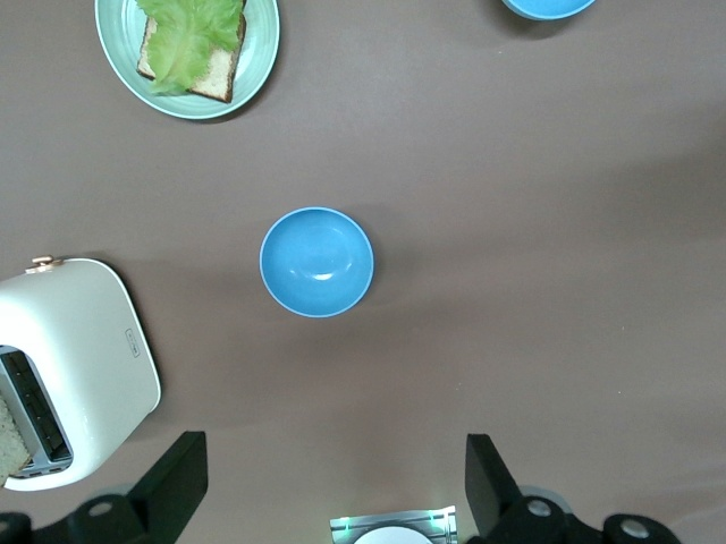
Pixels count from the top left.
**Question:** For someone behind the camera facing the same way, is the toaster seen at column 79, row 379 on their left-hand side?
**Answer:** Yes

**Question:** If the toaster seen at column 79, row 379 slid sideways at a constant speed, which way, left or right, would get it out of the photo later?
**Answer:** Right

